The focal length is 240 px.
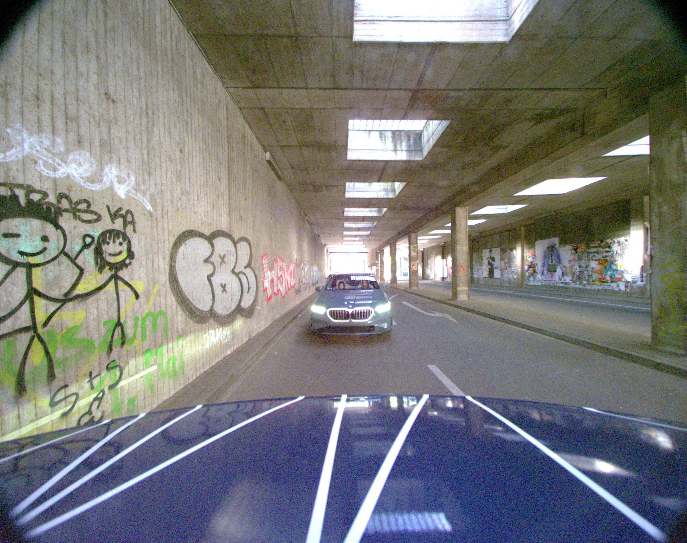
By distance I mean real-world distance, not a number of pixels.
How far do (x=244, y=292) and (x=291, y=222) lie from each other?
19.0 feet

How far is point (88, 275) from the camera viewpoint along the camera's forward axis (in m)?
2.04

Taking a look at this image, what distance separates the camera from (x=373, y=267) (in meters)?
38.3

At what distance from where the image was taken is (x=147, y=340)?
262 cm

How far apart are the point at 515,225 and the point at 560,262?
15.0ft

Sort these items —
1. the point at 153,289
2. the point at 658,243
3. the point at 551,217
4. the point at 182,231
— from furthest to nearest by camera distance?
1. the point at 551,217
2. the point at 658,243
3. the point at 182,231
4. the point at 153,289

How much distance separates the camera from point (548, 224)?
15572mm

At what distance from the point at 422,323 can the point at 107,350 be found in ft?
23.3

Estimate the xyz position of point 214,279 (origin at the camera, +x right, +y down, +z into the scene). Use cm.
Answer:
(-218, 9, 403)

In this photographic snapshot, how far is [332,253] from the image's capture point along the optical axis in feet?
151

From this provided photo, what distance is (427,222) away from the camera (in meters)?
13.9

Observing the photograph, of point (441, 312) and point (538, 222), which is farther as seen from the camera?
point (538, 222)

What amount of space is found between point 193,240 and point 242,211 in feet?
6.35

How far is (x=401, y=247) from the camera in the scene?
114 ft

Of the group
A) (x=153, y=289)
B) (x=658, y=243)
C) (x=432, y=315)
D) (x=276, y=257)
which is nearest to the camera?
(x=153, y=289)

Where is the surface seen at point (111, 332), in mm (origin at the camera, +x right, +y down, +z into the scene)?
(-2154, 534, 2232)

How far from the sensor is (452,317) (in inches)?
320

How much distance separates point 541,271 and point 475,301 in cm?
828

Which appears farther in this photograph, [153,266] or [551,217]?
[551,217]

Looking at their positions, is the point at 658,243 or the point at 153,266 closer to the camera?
the point at 153,266

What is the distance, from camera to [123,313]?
2.34 metres

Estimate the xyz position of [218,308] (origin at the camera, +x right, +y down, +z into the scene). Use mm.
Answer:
(-2153, 587, 4103)

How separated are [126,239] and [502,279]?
23.6m
